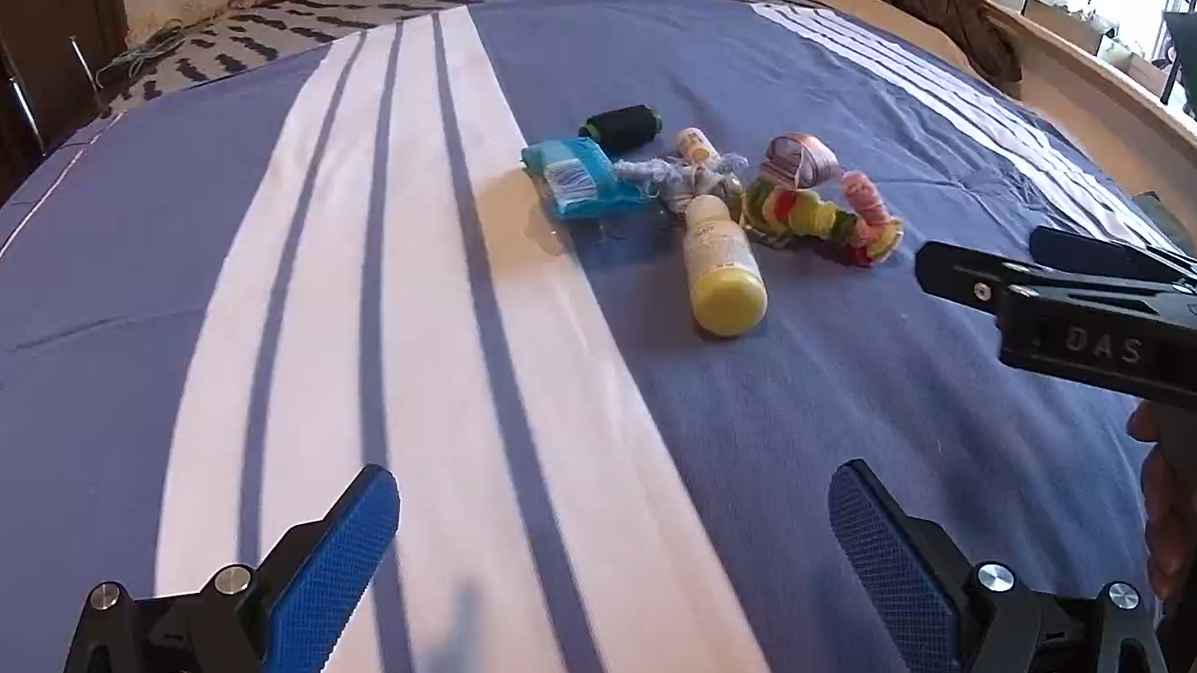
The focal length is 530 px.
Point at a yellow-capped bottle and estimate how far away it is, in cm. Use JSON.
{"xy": [728, 294], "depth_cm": 20.7}
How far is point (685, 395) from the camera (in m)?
0.20
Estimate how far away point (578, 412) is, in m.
0.19
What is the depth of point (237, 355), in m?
0.20
